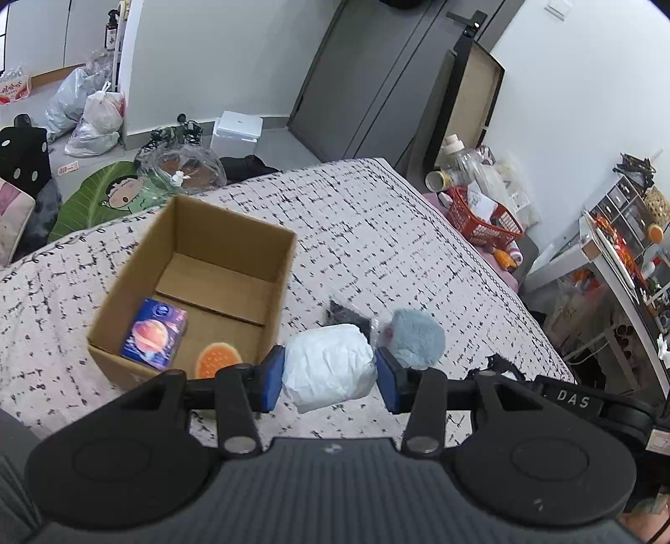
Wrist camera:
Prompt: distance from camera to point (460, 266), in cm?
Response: It's about 58.3 centimetres away.

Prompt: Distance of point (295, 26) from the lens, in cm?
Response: 106.8 centimetres, roughly.

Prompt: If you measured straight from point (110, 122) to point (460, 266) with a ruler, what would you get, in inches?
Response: About 52.0 inches.

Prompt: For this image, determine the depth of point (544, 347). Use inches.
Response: It's about 21.2 inches away.

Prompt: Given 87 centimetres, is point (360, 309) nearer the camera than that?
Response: yes

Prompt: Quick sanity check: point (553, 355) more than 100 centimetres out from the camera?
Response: no

